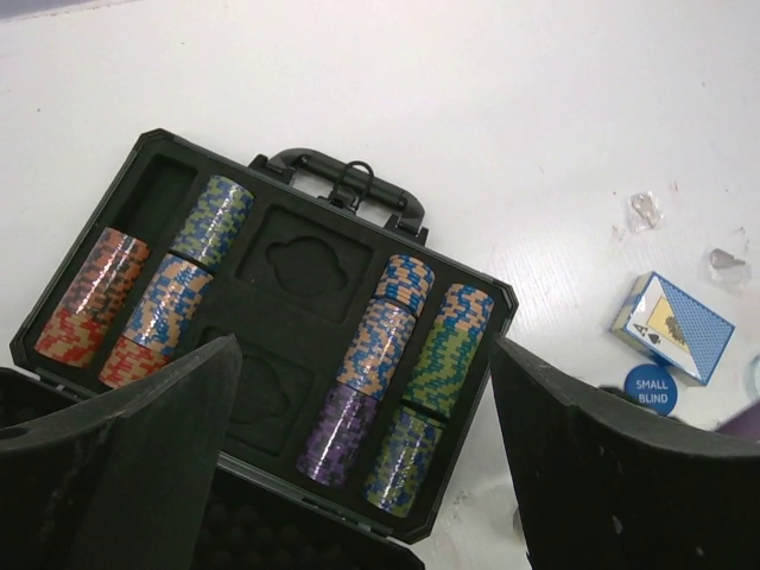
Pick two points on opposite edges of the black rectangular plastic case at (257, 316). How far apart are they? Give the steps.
Actual size ≈ 33.2 cm
Opposite edges: (79, 233), (472, 417)
Size in pixels = √((472 − 79)² + (417 − 233)²) = 434 px
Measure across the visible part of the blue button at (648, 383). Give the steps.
Actual size ≈ 4.8 cm
Opposite edges: (629, 373), (675, 399)
Size in pixels = √((675 − 629)² + (399 − 373)²) = 53 px
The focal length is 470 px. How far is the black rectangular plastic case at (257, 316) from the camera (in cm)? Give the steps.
Distance from the camera = focal length × actual size ÷ size in pixels = 470 × 33.2 ÷ 434 = 36.0 cm
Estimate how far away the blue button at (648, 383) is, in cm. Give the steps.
Distance from the camera = focal length × actual size ÷ size in pixels = 470 × 4.8 ÷ 53 = 42.6 cm
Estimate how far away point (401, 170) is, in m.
0.443
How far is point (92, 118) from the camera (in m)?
0.429
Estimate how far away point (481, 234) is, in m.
0.437
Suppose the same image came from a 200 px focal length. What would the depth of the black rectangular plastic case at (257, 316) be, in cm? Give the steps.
Distance from the camera = focal length × actual size ÷ size in pixels = 200 × 33.2 ÷ 434 = 15.3 cm
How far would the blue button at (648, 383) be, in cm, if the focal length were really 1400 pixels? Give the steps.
Distance from the camera = focal length × actual size ÷ size in pixels = 1400 × 4.8 ÷ 53 = 126.8 cm
